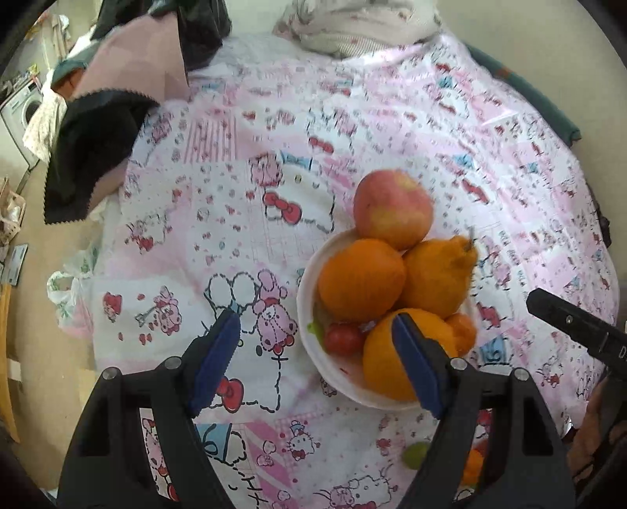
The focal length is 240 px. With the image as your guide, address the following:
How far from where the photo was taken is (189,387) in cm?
6.2

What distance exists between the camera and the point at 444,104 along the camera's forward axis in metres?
0.531

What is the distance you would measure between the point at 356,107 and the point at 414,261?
38.0 cm

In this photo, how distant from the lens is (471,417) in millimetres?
45

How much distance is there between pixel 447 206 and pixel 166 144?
0.450 m

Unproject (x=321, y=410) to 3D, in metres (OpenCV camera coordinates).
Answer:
(0.005, 0.142, 0.181)

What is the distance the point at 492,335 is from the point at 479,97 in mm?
634

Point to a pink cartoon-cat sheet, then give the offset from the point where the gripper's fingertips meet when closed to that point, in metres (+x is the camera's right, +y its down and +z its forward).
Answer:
[274,165], offset (-0.056, -0.154, 0.185)

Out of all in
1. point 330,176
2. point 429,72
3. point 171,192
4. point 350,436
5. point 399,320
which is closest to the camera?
point 399,320

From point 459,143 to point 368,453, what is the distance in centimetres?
56.8

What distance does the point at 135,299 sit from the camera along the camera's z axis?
7.70 inches

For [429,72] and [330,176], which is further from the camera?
[429,72]

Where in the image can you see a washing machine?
(23, 113)

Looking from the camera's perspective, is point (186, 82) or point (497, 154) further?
point (497, 154)

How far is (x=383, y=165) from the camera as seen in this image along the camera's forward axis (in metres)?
0.360

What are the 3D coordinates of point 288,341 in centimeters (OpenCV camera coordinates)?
(-2.4, 8.3, 21.0)

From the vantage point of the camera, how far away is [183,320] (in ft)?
0.660

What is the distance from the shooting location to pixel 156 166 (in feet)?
0.918

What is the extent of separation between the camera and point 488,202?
33.8 cm
